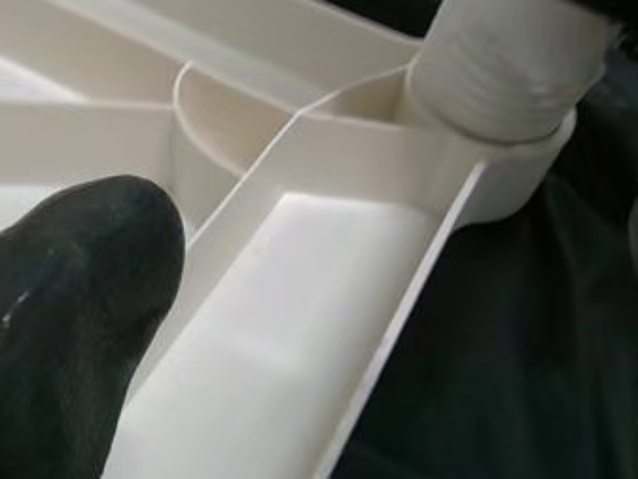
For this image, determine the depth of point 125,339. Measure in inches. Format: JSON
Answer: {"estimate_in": 3.4}
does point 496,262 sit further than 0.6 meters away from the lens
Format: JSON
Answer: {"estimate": false}
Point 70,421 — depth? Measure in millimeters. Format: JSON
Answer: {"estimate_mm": 71}
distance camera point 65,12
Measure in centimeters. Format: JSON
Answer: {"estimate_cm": 27.7}
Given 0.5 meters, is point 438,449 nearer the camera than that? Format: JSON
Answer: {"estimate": true}
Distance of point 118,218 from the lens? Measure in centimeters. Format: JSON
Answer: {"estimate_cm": 8.6}
